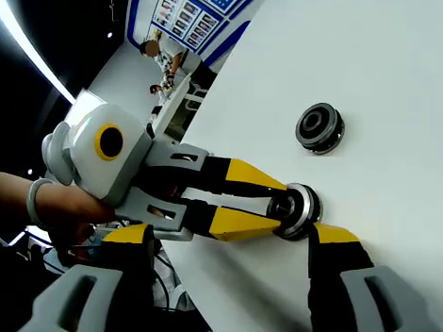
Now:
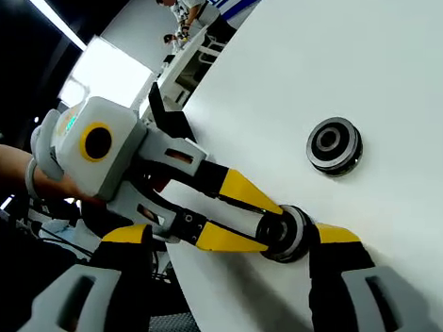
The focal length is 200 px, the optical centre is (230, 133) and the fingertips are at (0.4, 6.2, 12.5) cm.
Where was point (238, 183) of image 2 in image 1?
[242, 169]
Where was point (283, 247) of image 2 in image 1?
[293, 220]
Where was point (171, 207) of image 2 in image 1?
[180, 201]
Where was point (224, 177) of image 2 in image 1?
[228, 166]
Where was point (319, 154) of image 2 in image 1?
[306, 134]
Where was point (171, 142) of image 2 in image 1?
[175, 148]
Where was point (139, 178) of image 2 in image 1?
[146, 183]
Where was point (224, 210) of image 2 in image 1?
[232, 199]
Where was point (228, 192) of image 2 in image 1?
[234, 178]
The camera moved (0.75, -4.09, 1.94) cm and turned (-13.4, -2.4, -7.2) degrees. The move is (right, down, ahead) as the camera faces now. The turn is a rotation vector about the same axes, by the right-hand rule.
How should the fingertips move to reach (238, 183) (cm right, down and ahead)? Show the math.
Match in image 1: (242, 169)
Lens distortion: small
Corrected for the turn = (242, 169) rotated by (13.4, 2.4, 7.2) degrees = (249, 124)
Parallax in y = 124 - 183 = -59 px
Pixels from centre = 124 - 133 = -9 px
Depth = (focal length * move down - pixels from centre * move ahead) / parallax = (200 * (-4.09) - (-9) * 1.94) / (-59) = (-818 - (-17.46)) / (-59) = -800.54 / (-59) = 13.6 cm
Right of the camera = (x - centre x) * depth / focal length = (238 - 230) * 13.6 / 200 = 0.5 cm
Down from the camera = (y - centre y) * depth / focal length = (183 - 133) * 13.6 / 200 = 3.4 cm
Offset = (right, down, depth) - fingertips = (0.5, 3.4, 13.6) - (0.4, 6.2, 12.5) = (0.1, -2.8, 1.1) cm
If I closed now, would that point be between the fingertips? no
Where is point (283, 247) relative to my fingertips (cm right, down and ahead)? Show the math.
Match in image 1: (293, 220)
Lens distortion: too large to triangulate
Depth ≈ 11.2 cm
Right of the camera ≈ 3.5 cm
Down from the camera ≈ 7.4 cm
Offset = (right, down, depth) - fingertips = (3.5, 7.4, 11.2) - (0.4, 6.2, 12.5) = (3.1, 1.2, -1.3) cm
If I closed now, would that point be between the fingertips? maybe
